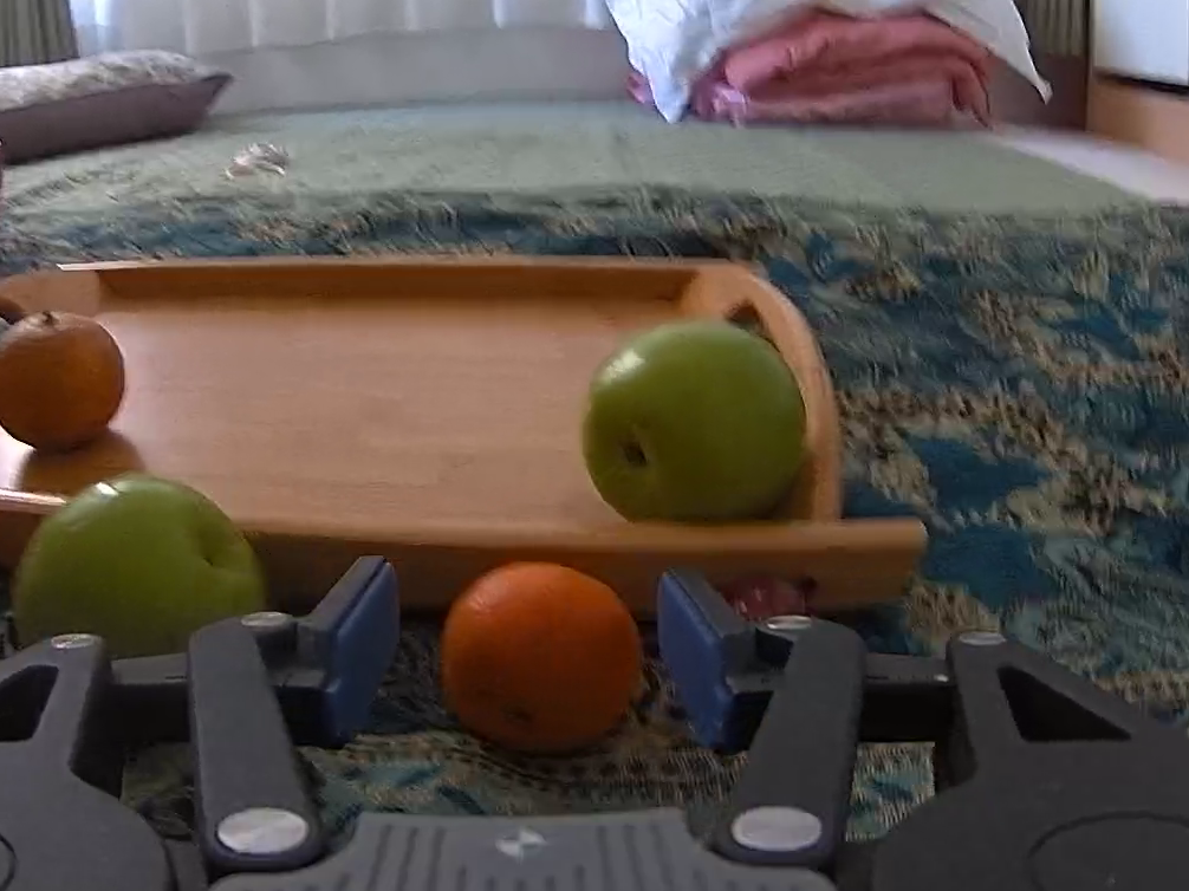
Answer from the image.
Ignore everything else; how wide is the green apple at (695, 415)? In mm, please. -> 57mm
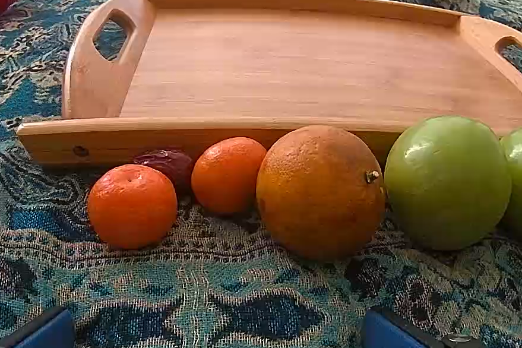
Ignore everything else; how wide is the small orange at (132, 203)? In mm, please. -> 35mm
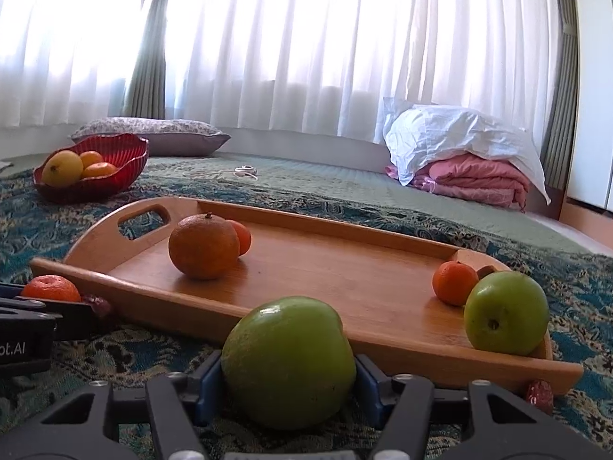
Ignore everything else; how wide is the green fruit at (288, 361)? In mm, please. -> 45mm
